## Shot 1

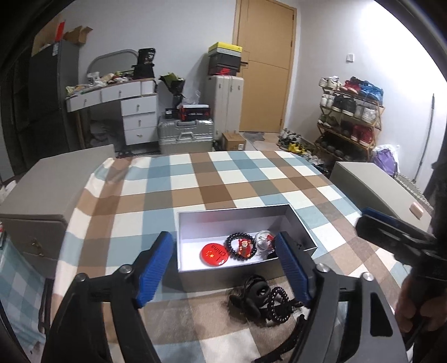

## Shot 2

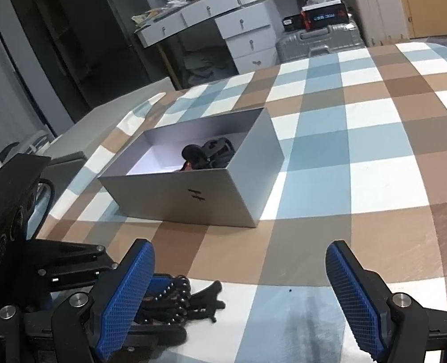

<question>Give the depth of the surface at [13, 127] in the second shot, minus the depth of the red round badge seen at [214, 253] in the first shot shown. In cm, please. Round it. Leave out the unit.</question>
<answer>233</answer>
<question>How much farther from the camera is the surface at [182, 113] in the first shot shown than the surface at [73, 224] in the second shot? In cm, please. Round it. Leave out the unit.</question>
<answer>89</answer>
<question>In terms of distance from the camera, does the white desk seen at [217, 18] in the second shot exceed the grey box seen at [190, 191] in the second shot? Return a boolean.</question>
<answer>True</answer>
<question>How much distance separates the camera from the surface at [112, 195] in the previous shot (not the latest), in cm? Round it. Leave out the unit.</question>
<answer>34</answer>
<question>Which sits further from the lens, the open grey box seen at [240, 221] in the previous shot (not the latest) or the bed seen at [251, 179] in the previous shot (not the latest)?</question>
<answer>bed</answer>
